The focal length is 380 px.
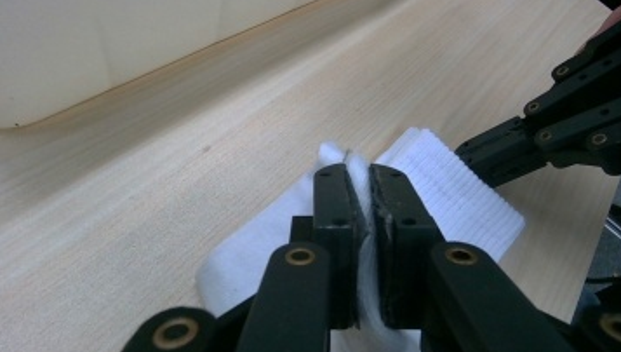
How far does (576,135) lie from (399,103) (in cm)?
9.6

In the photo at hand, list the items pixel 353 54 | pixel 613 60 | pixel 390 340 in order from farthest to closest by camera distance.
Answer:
pixel 353 54 → pixel 613 60 → pixel 390 340

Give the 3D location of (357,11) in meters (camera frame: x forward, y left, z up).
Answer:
(0.252, -0.032, 0.112)

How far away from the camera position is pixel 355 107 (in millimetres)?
213

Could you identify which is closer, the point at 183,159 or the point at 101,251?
the point at 101,251

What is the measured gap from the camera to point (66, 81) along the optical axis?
146 millimetres

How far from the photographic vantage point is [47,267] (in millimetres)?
137

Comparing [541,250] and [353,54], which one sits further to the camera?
[353,54]

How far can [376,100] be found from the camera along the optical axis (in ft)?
0.722

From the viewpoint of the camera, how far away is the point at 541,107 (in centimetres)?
17.6

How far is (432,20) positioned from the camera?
272mm

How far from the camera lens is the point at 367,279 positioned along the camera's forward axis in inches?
3.48

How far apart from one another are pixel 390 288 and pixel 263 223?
92 mm

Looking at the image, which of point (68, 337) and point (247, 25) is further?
point (247, 25)

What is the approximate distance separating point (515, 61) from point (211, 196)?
25.0 cm

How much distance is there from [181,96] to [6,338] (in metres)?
0.113

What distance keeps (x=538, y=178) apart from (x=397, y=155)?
10.3 cm

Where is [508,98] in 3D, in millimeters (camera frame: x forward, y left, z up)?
(256, -139, 54)

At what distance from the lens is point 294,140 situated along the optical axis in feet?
0.627

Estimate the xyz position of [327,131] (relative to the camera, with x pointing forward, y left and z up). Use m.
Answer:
(0.199, -0.010, 0.024)

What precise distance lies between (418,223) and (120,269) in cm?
11.6

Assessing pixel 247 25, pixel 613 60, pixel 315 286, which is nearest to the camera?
pixel 315 286

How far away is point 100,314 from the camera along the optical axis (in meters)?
0.134
